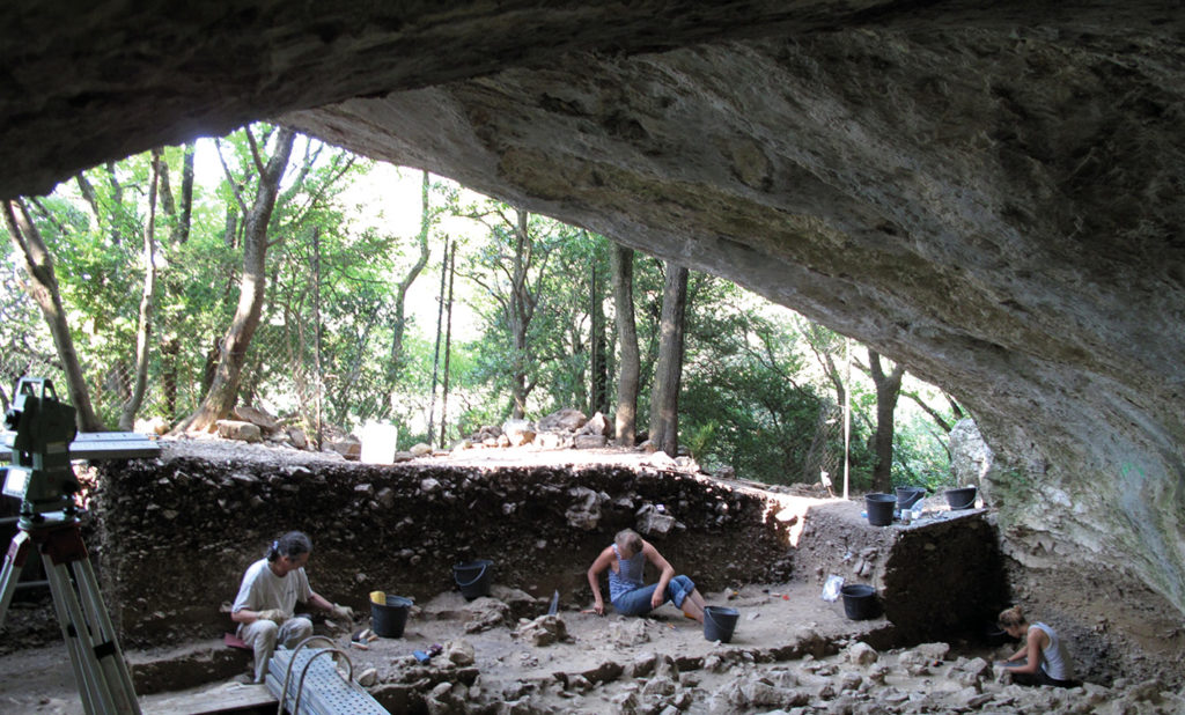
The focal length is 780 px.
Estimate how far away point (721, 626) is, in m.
6.156
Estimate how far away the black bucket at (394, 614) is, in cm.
544.5
